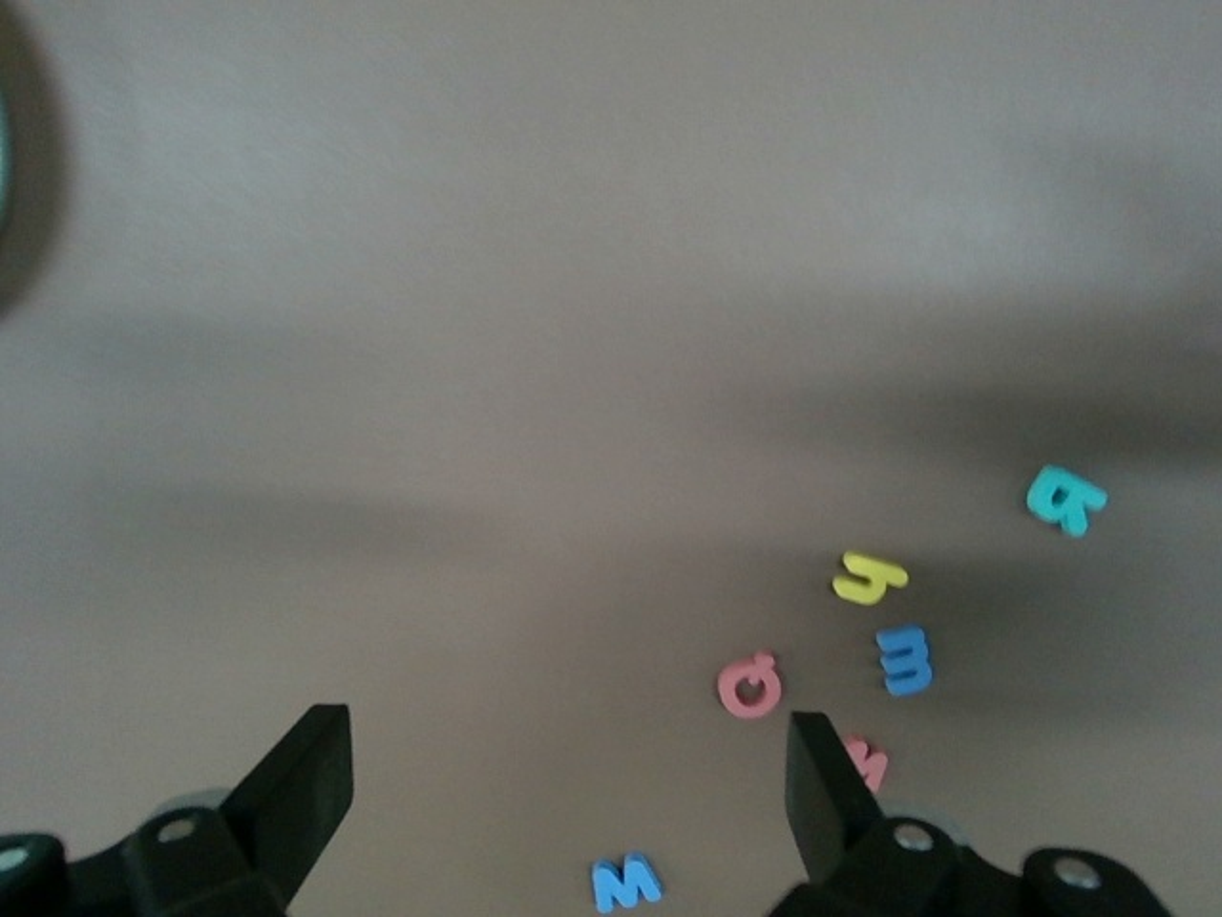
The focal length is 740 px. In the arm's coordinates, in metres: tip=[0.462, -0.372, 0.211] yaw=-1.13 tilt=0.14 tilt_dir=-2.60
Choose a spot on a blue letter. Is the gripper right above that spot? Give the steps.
Blue letter: pixel (613, 889)
Spot straight below the gripper: (590, 491)
Error right in the image ≈ 0.008 m
Error up in the image ≈ -0.244 m
Image right, in the arm's axes = (cos(yaw), sin(yaw)) = (cos(-1.13), sin(-1.13)) = (0.427, -0.904)
Image up, in the arm's axes = (-sin(yaw), cos(yaw)) = (0.904, 0.427)
Move = error right · image right + error up · image up = 0.008 · (0.427, -0.904) + (-0.244) · (0.904, 0.427) = (-0.217, -0.111) m
Target = tip + move = (0.462, -0.372) + (-0.217, -0.111) = (0.245, -0.483) m
Length of the move = √((-0.217)² + (-0.111)²) = 0.244 m
Lined up (within 0.02 m)? 0.244 ≥ 0.02, so no
